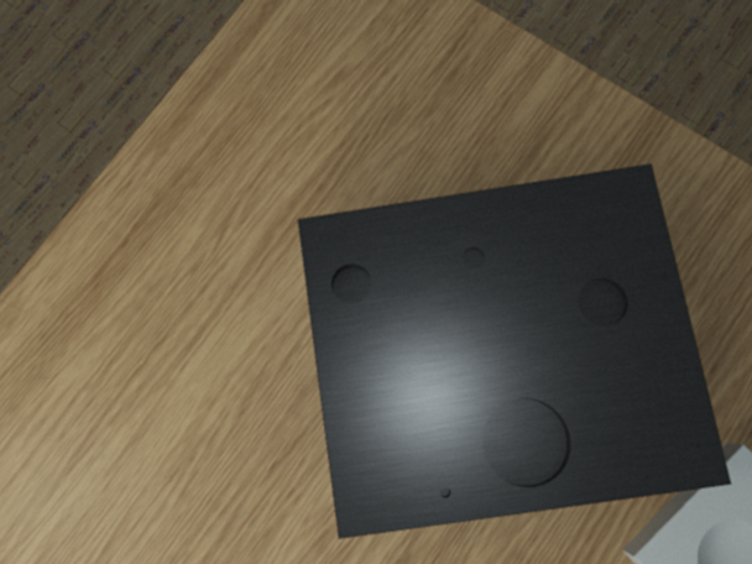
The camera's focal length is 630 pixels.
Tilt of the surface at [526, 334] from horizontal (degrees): 0°
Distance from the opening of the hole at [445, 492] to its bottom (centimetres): 0.9cm
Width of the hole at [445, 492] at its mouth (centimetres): 0.5cm
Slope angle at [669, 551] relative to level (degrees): 0°
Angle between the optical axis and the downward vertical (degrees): 12°
